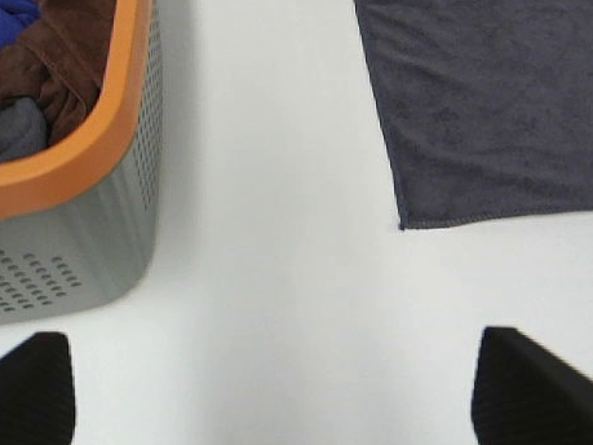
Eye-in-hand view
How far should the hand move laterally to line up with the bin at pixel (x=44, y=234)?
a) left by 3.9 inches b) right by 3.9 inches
a
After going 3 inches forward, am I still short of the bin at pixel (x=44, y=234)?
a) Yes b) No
a
